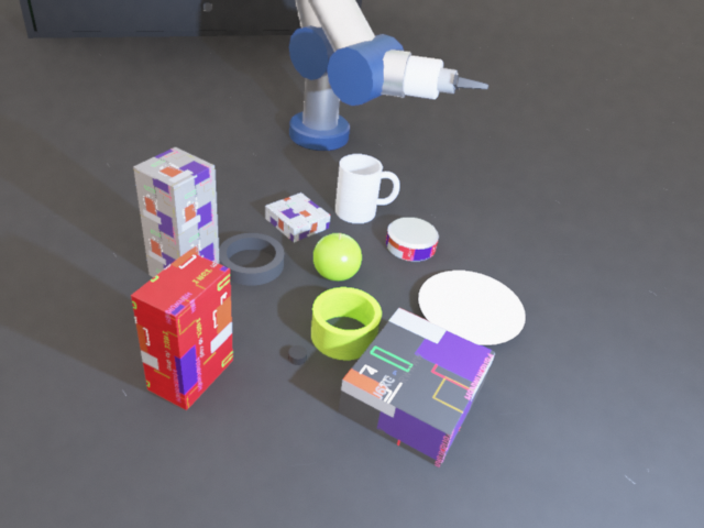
### Estimate how far from the lens the box at 185,328 is. Use cm.
64.7 centimetres

### Estimate how far from the lens the cap at 297,354 is. Use cm.
79.0 centimetres

### Estimate how far from the lens the mug at 361,188 is. Use cm.
101.5 centimetres

### Estimate how far from the lens pixel 334,33 is. Use cm.
103.5 centimetres

